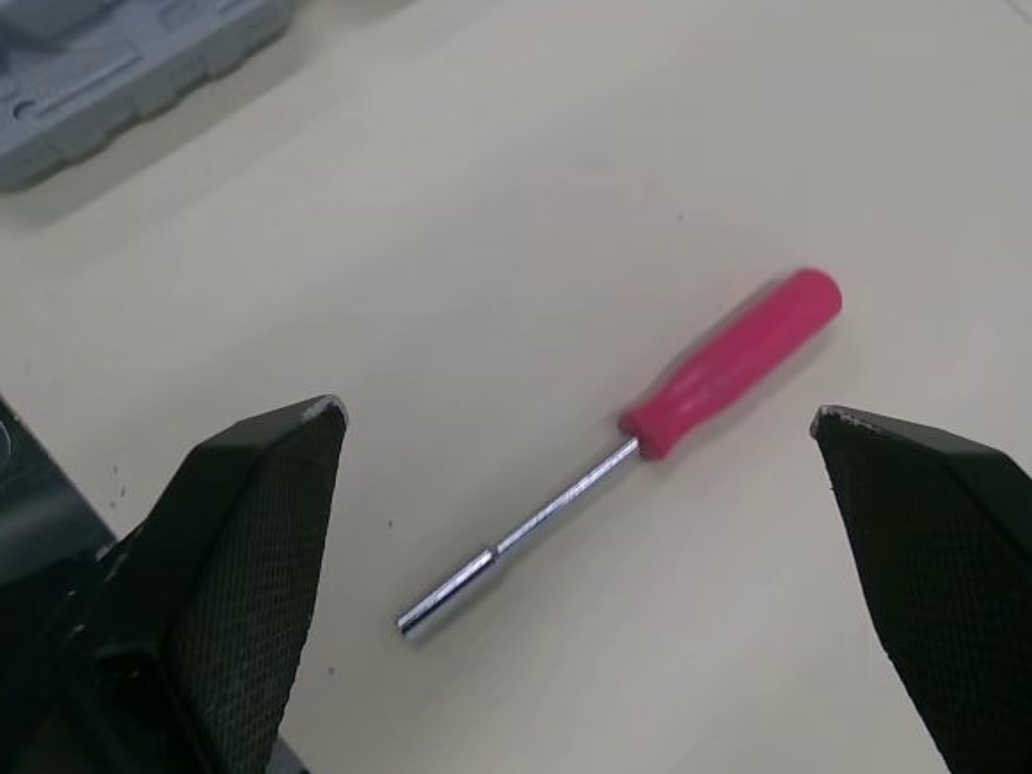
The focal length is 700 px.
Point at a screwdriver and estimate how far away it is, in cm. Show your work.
Pixel: (746, 352)
Opposite edges: (402, 634), (832, 279)
Size in pixels = sqrt((832 - 402)^2 + (634 - 279)^2) = 558 px
True size: about 17.1 cm
Distance from the camera = focal length * true size / size in pixels = 700 * 17.1 / 558 = 21.5 cm
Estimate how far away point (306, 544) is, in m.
0.085
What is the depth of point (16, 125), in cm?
19.7
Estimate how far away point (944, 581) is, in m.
0.072
